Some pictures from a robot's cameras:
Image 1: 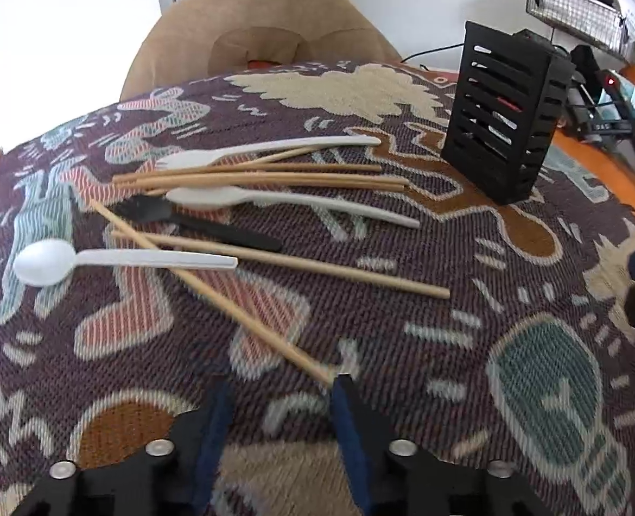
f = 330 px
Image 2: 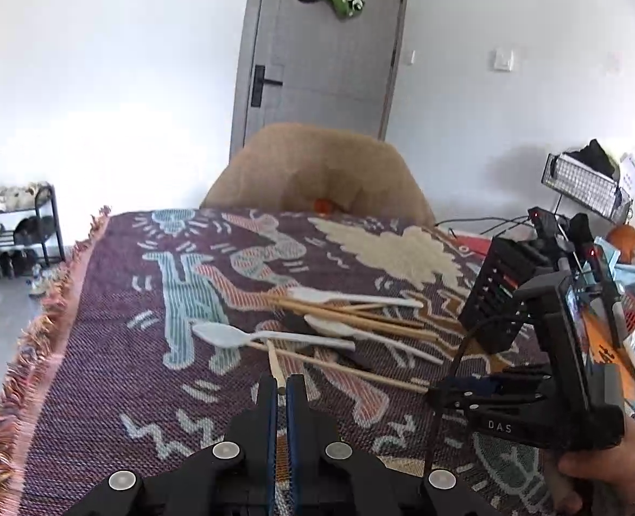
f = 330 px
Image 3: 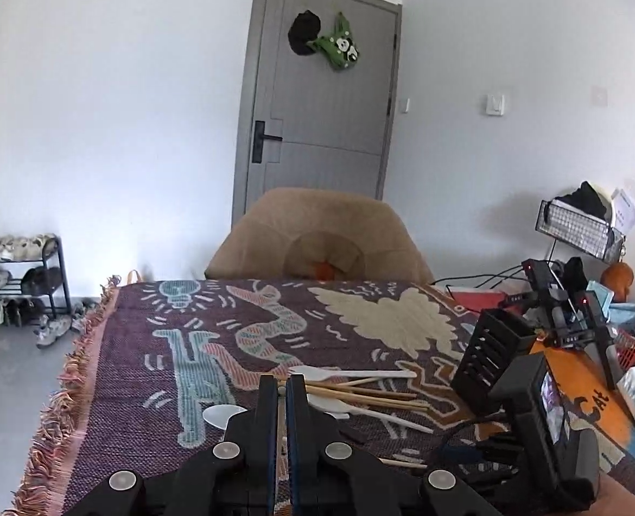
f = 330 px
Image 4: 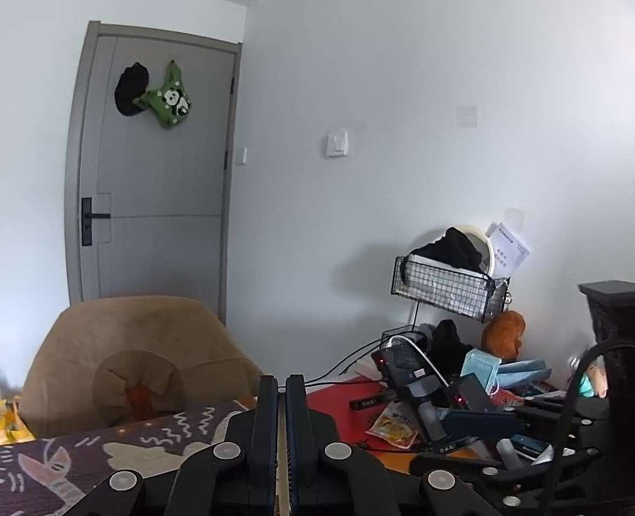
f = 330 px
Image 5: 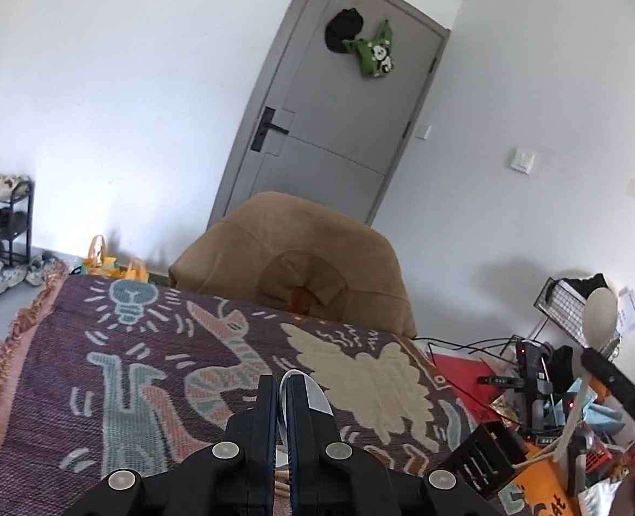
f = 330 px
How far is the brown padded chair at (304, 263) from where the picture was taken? 30.2 inches
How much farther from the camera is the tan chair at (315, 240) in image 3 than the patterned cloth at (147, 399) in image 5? 22.4 inches
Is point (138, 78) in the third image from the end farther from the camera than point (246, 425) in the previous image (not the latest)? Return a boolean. true
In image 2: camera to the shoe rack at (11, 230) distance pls 51.9 inches
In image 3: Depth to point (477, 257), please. 49.1 inches
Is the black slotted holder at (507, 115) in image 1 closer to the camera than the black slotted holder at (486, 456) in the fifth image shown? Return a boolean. true
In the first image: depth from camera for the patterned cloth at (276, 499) 3.6 inches
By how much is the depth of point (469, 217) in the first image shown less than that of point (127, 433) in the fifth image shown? 1.5 inches
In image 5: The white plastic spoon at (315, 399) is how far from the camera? 4.0 inches
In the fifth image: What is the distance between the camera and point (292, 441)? 3.1 inches
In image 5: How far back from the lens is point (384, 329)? 29.4 inches
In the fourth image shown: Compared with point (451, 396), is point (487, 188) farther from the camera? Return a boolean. true
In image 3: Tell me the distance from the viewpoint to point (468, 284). 51.0 inches
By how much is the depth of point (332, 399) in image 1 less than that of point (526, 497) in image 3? 1.7 inches
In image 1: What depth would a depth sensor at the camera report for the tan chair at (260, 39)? 22.8 inches
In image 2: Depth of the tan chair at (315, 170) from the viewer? 32.5 inches
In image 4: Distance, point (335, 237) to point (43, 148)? 54.0 inches
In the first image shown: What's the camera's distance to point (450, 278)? 6.6 inches
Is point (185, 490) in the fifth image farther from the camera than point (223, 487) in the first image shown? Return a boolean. false
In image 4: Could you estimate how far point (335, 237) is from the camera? 46.0 inches
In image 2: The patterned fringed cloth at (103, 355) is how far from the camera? 9.6 inches
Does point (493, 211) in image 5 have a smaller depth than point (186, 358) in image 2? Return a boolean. false
